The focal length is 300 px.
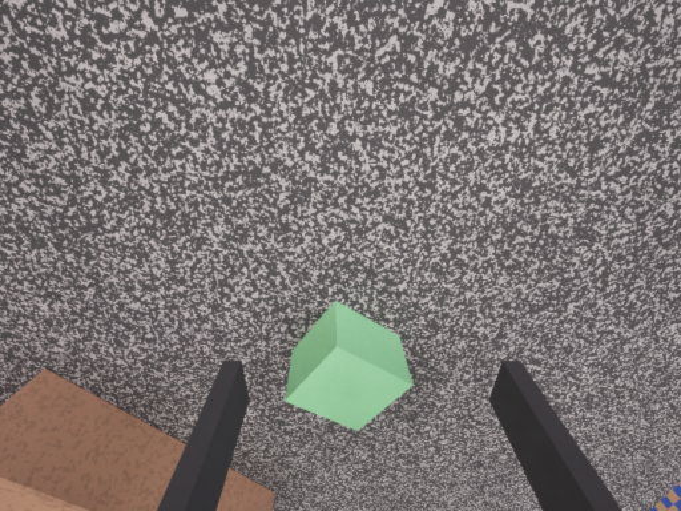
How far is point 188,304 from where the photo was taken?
0.335 feet

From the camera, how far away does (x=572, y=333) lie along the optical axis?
0.114m

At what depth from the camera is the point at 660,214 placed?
0.300 ft

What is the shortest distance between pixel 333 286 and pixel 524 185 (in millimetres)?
65

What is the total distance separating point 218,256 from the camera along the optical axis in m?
0.094

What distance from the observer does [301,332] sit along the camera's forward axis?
11.0 cm

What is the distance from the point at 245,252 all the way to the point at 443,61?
0.242ft

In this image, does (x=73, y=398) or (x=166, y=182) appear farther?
(x=73, y=398)

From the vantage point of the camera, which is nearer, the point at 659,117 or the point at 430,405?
the point at 659,117

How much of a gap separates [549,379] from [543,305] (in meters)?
0.043

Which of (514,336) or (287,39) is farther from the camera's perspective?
(514,336)

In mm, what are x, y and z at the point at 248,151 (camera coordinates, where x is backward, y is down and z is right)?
(-79, -28, -24)

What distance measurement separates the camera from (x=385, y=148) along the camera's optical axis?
80mm

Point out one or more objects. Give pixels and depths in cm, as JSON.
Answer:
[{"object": "block", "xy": [347, 369], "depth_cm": 8.9}]

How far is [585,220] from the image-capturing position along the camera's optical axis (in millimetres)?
92

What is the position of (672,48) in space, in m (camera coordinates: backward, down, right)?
(-0.071, -0.049, 0.079)

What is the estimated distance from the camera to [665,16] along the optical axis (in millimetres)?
68

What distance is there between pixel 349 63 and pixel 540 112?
50mm
